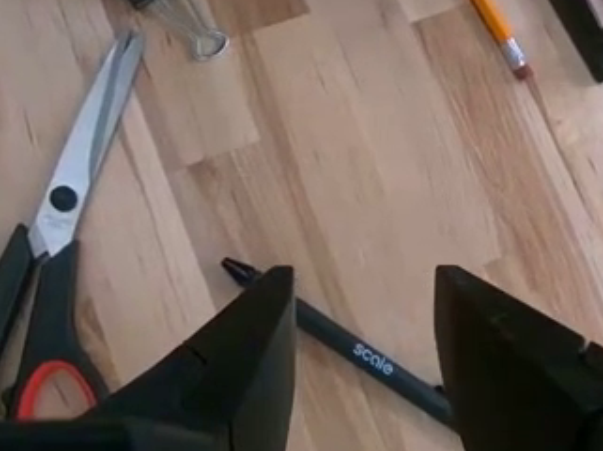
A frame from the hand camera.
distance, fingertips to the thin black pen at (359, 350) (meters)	0.148
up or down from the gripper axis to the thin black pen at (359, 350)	down
